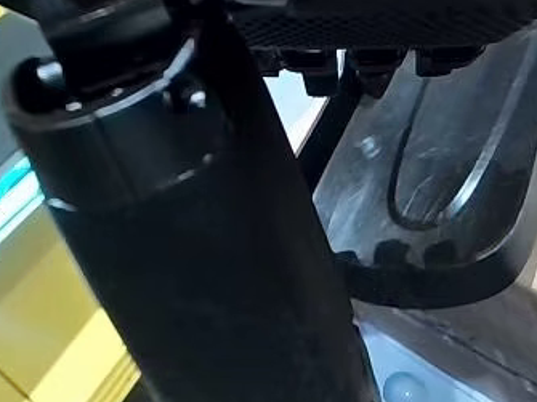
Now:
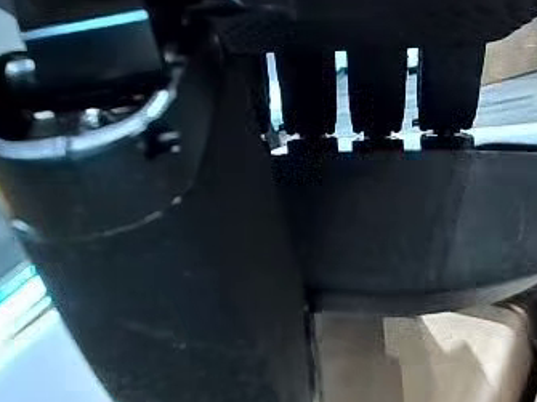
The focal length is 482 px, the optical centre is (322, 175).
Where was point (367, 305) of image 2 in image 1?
moved
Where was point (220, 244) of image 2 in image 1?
on the gripper
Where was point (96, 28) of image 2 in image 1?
moved
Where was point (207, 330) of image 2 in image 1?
on the gripper
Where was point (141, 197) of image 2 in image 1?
on the gripper
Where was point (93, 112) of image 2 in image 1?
moved
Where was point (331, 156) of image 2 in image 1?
moved
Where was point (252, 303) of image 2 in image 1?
on the gripper
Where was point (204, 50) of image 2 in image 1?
on the gripper
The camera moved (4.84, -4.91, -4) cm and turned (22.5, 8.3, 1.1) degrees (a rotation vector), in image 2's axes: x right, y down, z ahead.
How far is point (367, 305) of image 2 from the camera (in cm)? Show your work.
Match in image 1: it moved, so can't triangulate
Estimated depth ≈ 10.0 cm
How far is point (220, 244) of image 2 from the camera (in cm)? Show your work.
Match in image 1: it moves with the camera, so can't triangulate
Estimated depth ≈ 6.8 cm
